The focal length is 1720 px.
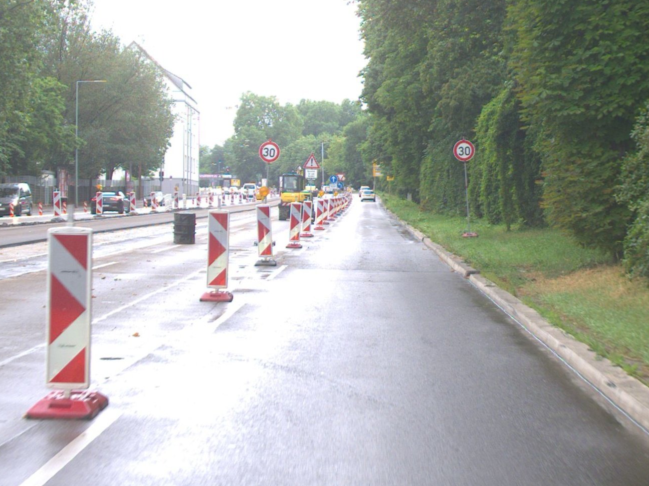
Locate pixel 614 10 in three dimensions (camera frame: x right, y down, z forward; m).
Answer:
(4.37, -3.49, 25.77)

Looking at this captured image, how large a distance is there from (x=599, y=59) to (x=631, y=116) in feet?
3.51

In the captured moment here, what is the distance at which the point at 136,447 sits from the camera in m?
9.55

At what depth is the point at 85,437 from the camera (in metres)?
10.0

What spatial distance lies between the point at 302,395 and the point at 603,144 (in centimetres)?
1450

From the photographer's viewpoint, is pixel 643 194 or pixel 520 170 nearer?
pixel 643 194

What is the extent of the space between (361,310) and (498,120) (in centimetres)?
4396

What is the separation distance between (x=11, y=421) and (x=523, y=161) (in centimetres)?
4222

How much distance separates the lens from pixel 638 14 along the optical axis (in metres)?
25.3

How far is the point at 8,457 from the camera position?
30.2ft

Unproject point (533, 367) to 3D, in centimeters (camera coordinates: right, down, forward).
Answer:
(178, 105, 1458)

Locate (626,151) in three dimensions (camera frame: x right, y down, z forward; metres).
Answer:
(4.52, -1.37, 25.60)

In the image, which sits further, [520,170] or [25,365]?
[520,170]

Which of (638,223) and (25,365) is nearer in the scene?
(25,365)

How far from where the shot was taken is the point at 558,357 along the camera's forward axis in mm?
15666

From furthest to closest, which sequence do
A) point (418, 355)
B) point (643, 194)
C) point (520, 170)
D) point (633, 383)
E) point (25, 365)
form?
point (520, 170) > point (643, 194) > point (418, 355) > point (25, 365) > point (633, 383)

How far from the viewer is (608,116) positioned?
84.6ft

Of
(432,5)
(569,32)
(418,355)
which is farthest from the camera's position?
(432,5)

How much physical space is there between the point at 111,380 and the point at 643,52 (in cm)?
1389

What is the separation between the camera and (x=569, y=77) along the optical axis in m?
25.4

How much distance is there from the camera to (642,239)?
79.0 ft

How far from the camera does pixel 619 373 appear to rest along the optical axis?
1318 cm

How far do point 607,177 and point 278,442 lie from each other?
16422mm
